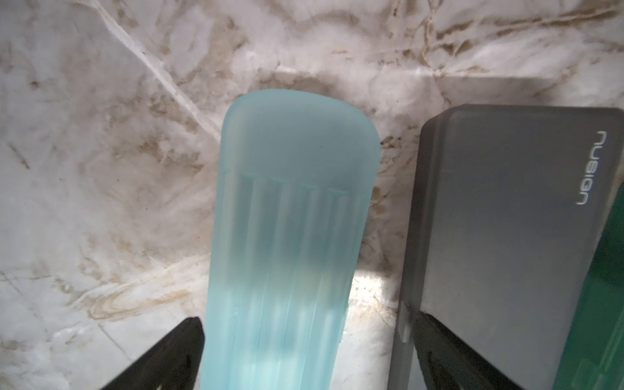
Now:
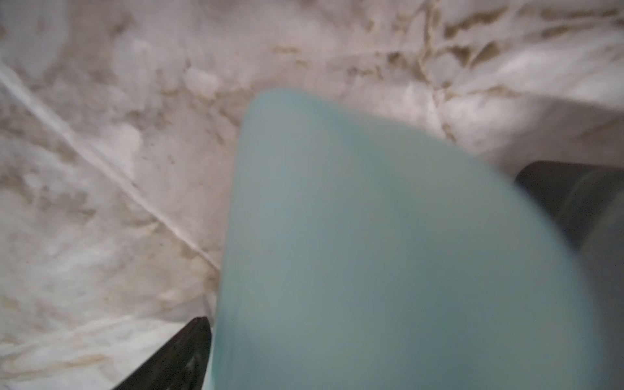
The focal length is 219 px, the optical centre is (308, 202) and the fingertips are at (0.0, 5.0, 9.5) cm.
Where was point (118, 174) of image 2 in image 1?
[222, 137]
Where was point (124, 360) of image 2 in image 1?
[202, 295]
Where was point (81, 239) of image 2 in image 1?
[189, 188]
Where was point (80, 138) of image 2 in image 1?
[202, 114]
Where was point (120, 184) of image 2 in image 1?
[222, 143]
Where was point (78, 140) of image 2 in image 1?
[200, 116]
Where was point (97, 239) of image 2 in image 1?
[200, 187]
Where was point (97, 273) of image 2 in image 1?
[195, 215]
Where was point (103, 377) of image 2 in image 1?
[182, 312]
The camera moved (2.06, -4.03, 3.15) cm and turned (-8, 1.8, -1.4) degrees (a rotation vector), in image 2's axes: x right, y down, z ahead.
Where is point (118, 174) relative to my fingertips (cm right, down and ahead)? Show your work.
Match in image 1: (222, 137)
Lens distortion: small
Without the rotation = (222, 137) rotated by (8, -1.8, 1.4) degrees = (211, 99)
Parallax in x = 211 - 118 = 93 px
Pixels from centre = 211 - 308 = -97 px
Depth = (focal length * move right - pixels from centre * move ahead) / parallax = (219 * 2.06 - (-97) * 3.15) / 93 = (451.14 - (-305.55)) / 93 = 756.69 / 93 = 8.1 cm
Right of the camera = (x - centre x) * depth / focal length = (118 - 308) * 8.1 / 219 = -7.0 cm
Down from the camera = (y - centre y) * depth / focal length = (174 - 202) * 8.1 / 219 = -1.0 cm
Offset = (right, down, depth) - fingertips = (-7.0, -1.0, 8.1) - (0.0, 5.0, 9.5) = (-7.0, -6.0, -1.4) cm
Between the fingers? no
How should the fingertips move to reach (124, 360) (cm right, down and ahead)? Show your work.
Match in image 1: (202, 295)
Lens distortion: small
Without the rotation = (202, 295) rotated by (8, -1.8, 1.4) degrees = (197, 259)
Parallax in y = 259 - 360 = -101 px
Pixels from centre = 259 - 202 = 57 px
Depth = (focal length * move down - pixels from centre * move ahead) / parallax = (219 * (-4.03) - 57 * 3.15) / (-101) = (-882.57 - 179.55) / (-101) = -1062.12 / (-101) = 10.5 cm
Right of the camera ≈ -8.9 cm
Down from the camera ≈ 7.1 cm
Offset = (right, down, depth) - fingertips = (-8.9, 7.1, 10.5) - (0.0, 5.0, 9.5) = (-8.9, 2.1, 1.0) cm
Between the fingers? no
